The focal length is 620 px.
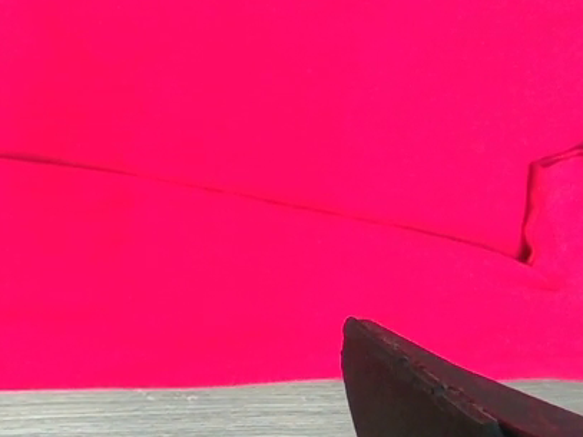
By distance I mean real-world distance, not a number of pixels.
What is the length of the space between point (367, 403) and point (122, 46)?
7.91 inches

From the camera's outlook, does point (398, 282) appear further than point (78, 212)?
Yes

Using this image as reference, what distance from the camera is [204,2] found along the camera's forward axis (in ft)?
0.935

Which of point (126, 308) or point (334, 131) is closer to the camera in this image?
point (126, 308)

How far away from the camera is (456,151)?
1.206 ft

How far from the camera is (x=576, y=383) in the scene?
45.6 centimetres

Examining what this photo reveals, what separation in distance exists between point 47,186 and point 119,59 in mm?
65

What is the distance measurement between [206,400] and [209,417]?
10 millimetres

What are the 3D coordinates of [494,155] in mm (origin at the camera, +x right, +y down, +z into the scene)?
(112, -35, 381)

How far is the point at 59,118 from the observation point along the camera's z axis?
0.854 feet

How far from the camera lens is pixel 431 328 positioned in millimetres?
378

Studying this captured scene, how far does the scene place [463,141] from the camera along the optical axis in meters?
0.369

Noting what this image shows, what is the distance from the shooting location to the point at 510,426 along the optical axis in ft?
0.275

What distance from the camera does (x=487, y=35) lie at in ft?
1.192

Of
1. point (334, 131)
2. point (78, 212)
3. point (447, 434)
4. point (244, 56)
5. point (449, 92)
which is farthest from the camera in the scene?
point (449, 92)

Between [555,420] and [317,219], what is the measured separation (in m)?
0.244

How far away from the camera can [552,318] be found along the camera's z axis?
16.66 inches

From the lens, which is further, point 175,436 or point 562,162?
point 562,162

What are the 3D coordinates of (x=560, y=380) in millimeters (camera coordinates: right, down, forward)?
(175, 108, 447)

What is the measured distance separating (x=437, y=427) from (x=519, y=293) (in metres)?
0.325

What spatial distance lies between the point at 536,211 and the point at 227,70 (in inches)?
8.41

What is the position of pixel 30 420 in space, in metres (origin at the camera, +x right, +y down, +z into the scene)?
(-0.124, 0.096, 0.273)

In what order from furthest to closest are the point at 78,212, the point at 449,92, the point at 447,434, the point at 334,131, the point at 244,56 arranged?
the point at 449,92, the point at 334,131, the point at 244,56, the point at 78,212, the point at 447,434
